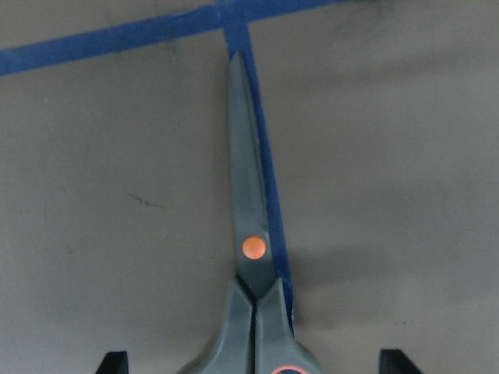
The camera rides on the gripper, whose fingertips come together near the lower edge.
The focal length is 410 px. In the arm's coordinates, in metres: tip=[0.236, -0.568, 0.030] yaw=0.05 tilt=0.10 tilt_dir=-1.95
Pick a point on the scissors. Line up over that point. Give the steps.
Scissors: pixel (257, 291)
Where the gripper would land: (248, 329)
Gap right in the picture: about 0.004 m
Gap up in the picture: about 0.017 m
Picture right, in the arm's axes = (cos(yaw), sin(yaw)) = (cos(0.05), sin(0.05)) = (0.999, 0.050)
Picture up, in the arm's axes = (-sin(yaw), cos(yaw)) = (-0.050, 0.999)
Move = gap right * picture right + gap up * picture up = 0.004 * (0.999, 0.050) + 0.017 * (-0.050, 0.999) = (0.003, 0.017) m
Target = tip + move = (0.236, -0.568) + (0.003, 0.017) = (0.239, -0.551) m
Distance to move = sqrt(0.003^2 + 0.017^2) = 0.017 m
Lined up already (within 0.02 m)? 0.017 < 0.02, so yes
